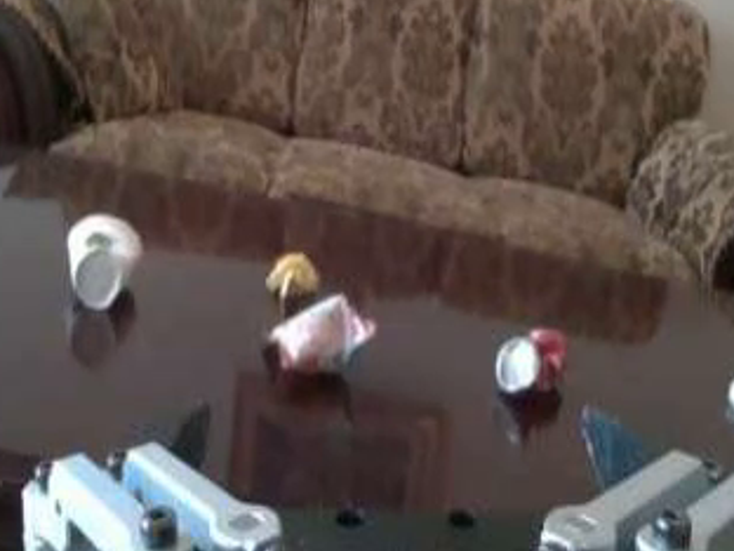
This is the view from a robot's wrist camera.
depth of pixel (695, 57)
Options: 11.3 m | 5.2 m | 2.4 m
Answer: 2.4 m
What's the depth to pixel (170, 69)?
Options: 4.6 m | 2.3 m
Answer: 2.3 m
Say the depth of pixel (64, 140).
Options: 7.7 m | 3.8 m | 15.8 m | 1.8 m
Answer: 1.8 m
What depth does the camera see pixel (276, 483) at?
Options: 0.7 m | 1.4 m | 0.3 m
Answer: 0.7 m
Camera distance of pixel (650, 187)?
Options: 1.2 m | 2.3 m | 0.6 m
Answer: 2.3 m
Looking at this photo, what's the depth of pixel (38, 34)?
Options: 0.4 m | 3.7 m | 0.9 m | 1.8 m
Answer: 1.8 m
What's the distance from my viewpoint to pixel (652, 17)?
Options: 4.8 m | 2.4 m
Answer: 2.4 m
